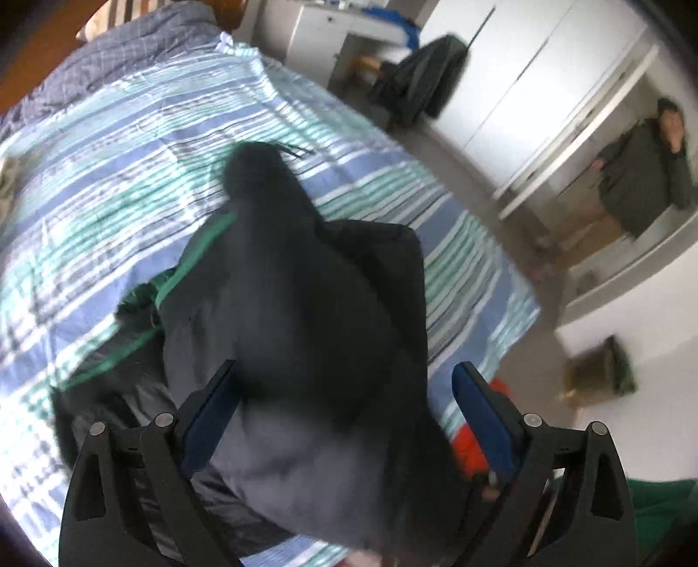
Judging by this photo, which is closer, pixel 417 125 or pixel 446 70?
pixel 446 70

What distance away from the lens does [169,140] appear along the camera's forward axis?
426 mm

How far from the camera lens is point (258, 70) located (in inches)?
24.75

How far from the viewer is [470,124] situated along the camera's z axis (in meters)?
1.681

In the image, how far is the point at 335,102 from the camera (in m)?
0.753

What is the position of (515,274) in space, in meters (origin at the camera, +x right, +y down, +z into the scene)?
(0.426, -0.042, 0.598)

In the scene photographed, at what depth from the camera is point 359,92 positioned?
63.33 inches

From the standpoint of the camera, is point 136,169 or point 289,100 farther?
point 289,100

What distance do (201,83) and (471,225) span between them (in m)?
0.885

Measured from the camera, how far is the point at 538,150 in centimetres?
139.8

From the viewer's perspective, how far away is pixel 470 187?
5.939ft

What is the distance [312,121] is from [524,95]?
1775 millimetres

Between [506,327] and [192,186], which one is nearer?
[192,186]

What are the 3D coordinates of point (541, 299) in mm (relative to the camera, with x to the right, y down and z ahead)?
(1392, 61, 1605)

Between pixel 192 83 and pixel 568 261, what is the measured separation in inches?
100.46

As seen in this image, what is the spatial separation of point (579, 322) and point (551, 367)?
359 mm

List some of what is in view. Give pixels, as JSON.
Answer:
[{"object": "bed", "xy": [131, 144]}, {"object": "black padded jacket", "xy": [306, 314]}]

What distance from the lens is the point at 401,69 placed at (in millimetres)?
1240
